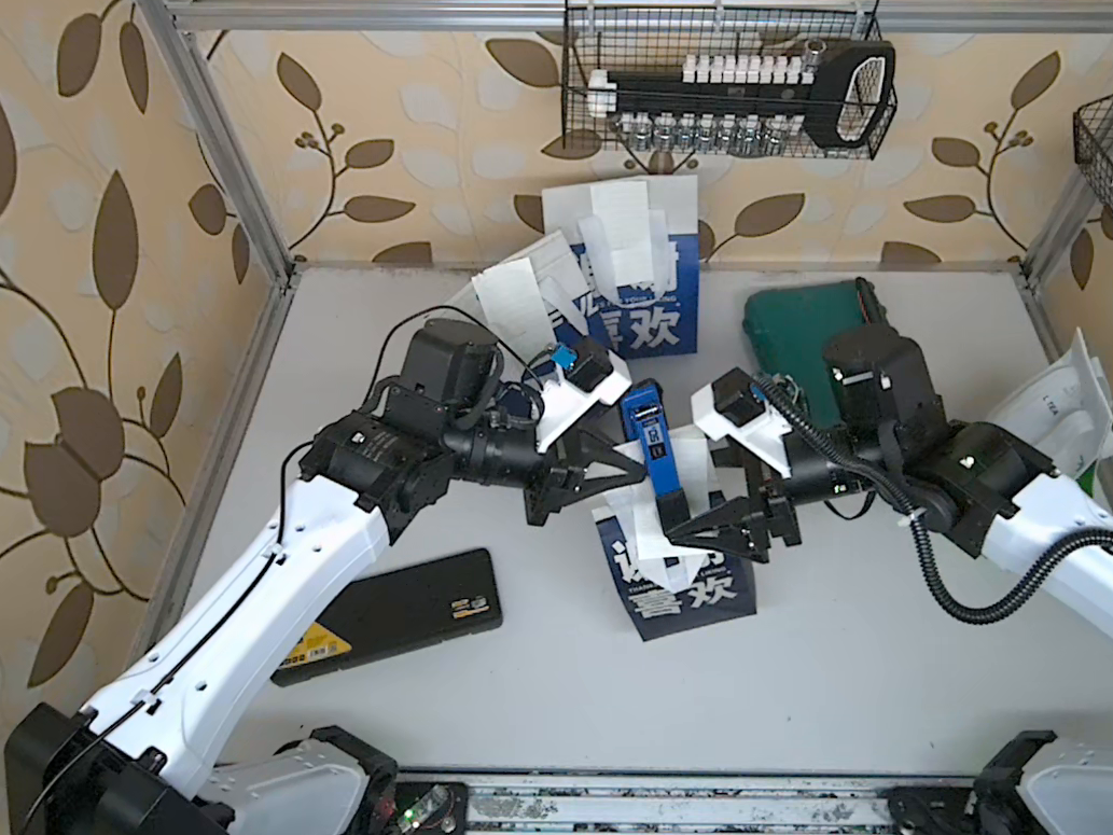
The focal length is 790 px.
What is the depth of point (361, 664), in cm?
85.7
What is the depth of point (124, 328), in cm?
88.0
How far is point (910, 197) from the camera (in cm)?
116.4
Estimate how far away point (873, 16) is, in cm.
91.3
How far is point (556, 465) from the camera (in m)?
0.602
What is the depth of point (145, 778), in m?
0.388
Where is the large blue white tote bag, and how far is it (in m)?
(640, 322), 1.064 m
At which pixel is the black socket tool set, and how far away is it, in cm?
(844, 94), 85.5 cm
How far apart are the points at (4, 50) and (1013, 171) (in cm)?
118.8
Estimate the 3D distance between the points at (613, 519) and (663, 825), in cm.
30.7
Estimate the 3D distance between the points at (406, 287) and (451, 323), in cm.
67.5
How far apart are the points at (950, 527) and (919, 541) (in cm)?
2.5
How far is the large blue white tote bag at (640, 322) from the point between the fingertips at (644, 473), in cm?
40.9
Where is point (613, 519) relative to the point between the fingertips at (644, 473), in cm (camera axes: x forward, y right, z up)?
5.0, -2.7, -5.1
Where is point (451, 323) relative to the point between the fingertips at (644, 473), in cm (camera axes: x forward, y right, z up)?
-8.3, -14.9, 12.6
